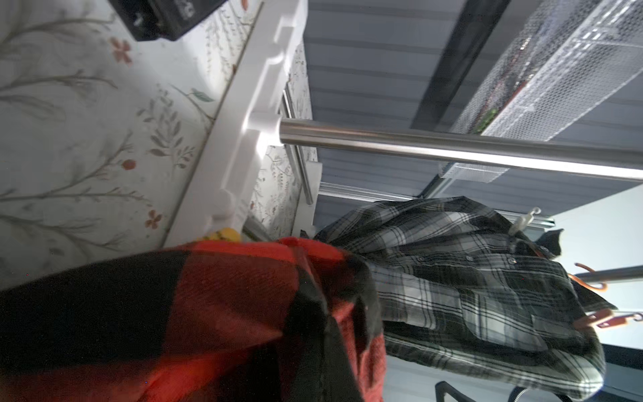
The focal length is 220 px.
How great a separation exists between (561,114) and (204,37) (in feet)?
1.63

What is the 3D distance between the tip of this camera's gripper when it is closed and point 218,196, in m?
0.12

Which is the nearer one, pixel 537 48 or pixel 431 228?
pixel 537 48

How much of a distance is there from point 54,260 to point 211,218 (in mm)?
76

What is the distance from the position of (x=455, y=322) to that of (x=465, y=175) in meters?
0.32

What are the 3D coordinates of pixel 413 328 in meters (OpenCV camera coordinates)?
(0.141, 0.182, 0.344)

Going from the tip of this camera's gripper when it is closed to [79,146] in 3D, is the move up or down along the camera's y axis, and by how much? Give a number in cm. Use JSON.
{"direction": "up", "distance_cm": 7.4}

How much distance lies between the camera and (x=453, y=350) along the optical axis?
0.33m

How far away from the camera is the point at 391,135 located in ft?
0.62

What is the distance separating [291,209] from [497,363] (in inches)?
16.84

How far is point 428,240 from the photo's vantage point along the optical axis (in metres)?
0.49

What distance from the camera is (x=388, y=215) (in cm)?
48.8

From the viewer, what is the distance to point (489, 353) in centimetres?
34.0

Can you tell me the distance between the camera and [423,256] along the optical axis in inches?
17.96

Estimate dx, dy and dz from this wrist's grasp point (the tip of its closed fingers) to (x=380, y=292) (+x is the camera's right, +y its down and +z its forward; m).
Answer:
(0.093, 0.084, 0.257)

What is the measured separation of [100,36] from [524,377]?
0.54 m

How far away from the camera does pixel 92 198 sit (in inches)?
4.46

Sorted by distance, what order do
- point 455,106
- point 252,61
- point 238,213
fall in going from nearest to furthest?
point 238,213 < point 252,61 < point 455,106

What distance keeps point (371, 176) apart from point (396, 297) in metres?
0.55

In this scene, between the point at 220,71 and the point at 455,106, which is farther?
the point at 455,106

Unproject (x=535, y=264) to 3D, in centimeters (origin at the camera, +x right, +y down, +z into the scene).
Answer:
(41.2, 11.4, 43.2)

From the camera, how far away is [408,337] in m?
0.34

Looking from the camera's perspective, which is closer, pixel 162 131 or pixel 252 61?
pixel 162 131

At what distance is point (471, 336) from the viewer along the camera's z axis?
0.35 m

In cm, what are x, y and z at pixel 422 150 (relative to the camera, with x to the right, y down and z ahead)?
(8.4, -3.9, 18.6)

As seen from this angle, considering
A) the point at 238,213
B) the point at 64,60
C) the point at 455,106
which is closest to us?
the point at 64,60

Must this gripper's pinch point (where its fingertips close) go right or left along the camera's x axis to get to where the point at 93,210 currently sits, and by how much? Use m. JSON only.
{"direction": "left", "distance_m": 0.117}
